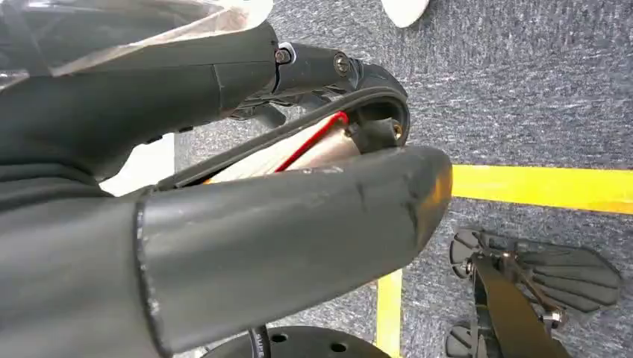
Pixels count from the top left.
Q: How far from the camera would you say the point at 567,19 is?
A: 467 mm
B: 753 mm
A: A
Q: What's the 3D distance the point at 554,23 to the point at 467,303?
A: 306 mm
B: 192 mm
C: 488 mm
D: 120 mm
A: C
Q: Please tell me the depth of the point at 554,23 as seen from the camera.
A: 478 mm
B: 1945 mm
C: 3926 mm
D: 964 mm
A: A
